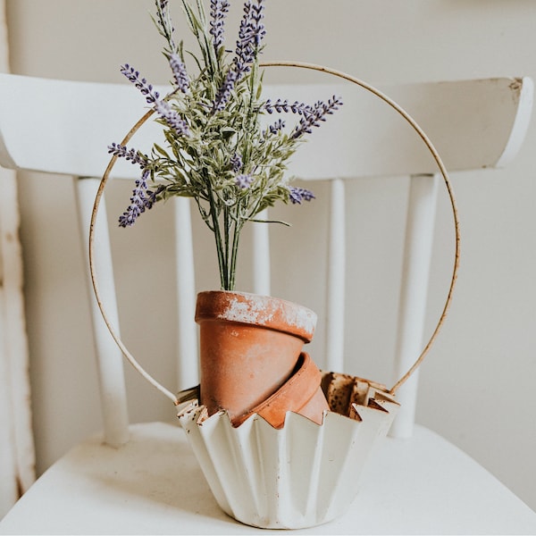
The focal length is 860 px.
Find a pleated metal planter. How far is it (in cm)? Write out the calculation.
Position in the image: (297, 448)
Endpoints: (272, 526), (347, 76)
Span in the image = √((347 - 272)² + (526 - 76)²) = 456 px
Physical span ≈ 32.9 cm
Distance = focal length · physical span / span in the image = 860 · 32.9 / 456 = 62.0 cm
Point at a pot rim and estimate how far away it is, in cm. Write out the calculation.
Position in the image: (256, 312)
Endpoints: (196, 302), (315, 322)
Span in the image = √((315 - 196)² + (322 - 302)²) = 121 px
Physical span ≈ 8.9 cm
Distance = focal length · physical span / span in the image = 860 · 8.9 / 121 = 63.3 cm
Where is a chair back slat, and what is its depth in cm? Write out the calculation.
Position in the image: (101, 330)
Endpoints: (87, 180), (117, 445)
Span in the image = √((117 - 87)² + (445 - 180)²) = 267 px
Physical span ≈ 25.2 cm
Distance = focal length · physical span / span in the image = 860 · 25.2 / 267 = 81.2 cm
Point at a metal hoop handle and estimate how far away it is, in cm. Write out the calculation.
Position in the image: (365, 87)
Endpoints: (89, 270), (448, 184)
Span in the image = √((448 - 89)² + (270 - 184)²) = 369 px
Physical span ≈ 27.7 cm
Distance = focal length · physical span / span in the image = 860 · 27.7 / 369 = 64.6 cm
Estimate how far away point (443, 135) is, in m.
0.801
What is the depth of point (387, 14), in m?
0.928
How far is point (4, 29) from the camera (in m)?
0.977
